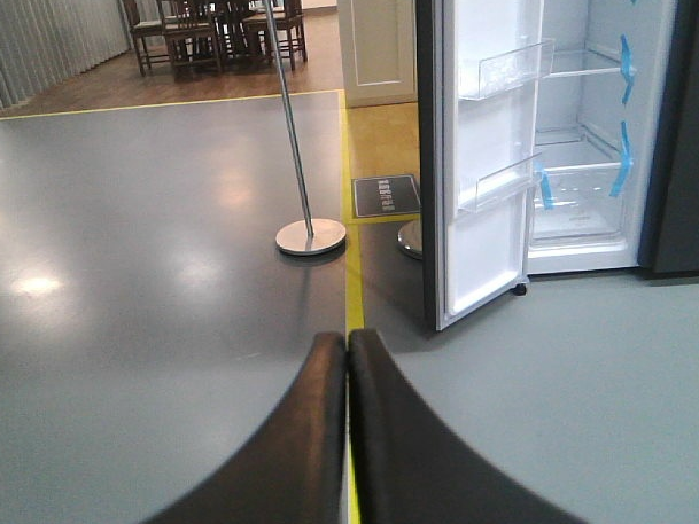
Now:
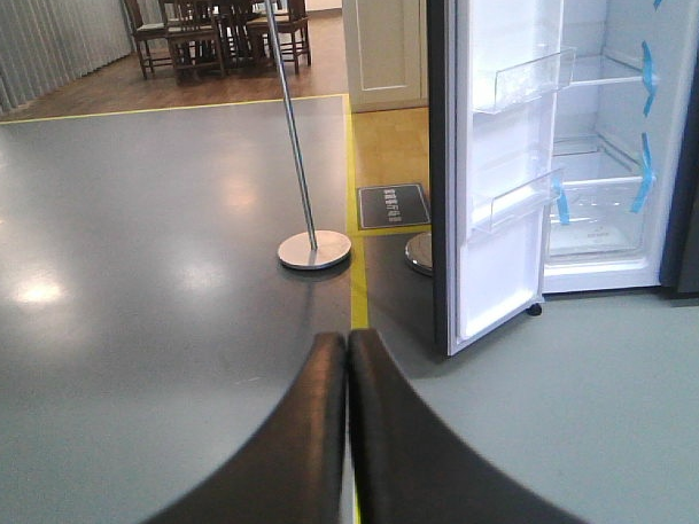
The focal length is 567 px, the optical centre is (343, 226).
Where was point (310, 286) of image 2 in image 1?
[307, 270]
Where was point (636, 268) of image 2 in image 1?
[616, 250]
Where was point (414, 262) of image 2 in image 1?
[407, 247]
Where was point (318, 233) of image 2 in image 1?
[314, 221]
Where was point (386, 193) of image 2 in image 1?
[380, 183]
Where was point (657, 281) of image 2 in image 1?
[635, 262]
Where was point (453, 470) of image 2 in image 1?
on the gripper
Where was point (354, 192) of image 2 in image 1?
[349, 182]
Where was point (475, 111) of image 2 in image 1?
[461, 98]
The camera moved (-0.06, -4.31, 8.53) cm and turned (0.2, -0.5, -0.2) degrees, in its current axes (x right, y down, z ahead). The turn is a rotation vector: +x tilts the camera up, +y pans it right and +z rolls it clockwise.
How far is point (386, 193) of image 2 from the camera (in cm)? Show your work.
Same point in image 1: (380, 183)
Lens distortion: small
Without the rotation = (380, 183) rotated by (-0.2, 0.5, 0.2) degrees = (385, 185)
Shift in y = 185 − 193 = -8 px, too small to triangulate
Estimated depth ≈ 263.1 cm
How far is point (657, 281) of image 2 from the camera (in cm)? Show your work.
Same point in image 1: (635, 262)
Lens distortion: small
Without the rotation = (635, 262) rotated by (-0.2, 0.5, 0.2) degrees = (641, 265)
Shift in x = 641 − 657 = -16 px
Pixels from centre = 641 − 343 = 298 px
Depth = (focal length × move right − pixels from centre × move ahead) ÷ shift = (567 × (-0.06) − 298 × 8.53) ÷ (-16) = (-34.02 − 2541.94) ÷ (-16) = -2575.96 ÷ (-16) = 161.0 cm
